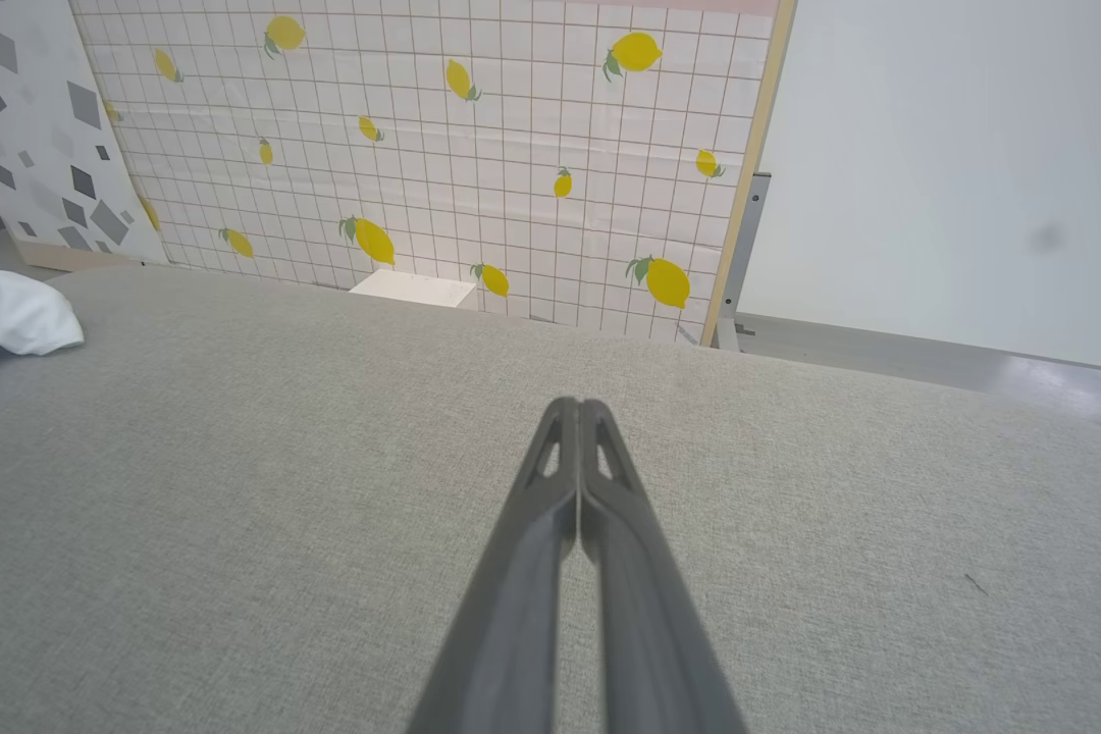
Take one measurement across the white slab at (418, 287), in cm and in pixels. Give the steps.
Physical span ~ 22.1 cm
Edge pixels: (364, 280), (474, 296)
Span in the image = sqrt((474 - 364)**2 + (296 - 280)**2) = 111 px
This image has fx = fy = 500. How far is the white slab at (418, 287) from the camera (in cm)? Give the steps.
Depth = focal length * physical span / span in the image = 500 * 22.1 / 111 = 99.5 cm
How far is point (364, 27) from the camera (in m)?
0.765
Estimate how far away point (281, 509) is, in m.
0.255
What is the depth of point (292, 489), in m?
0.266
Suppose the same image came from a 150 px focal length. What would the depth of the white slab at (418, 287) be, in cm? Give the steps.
Depth = focal length * physical span / span in the image = 150 * 22.1 / 111 = 29.9 cm
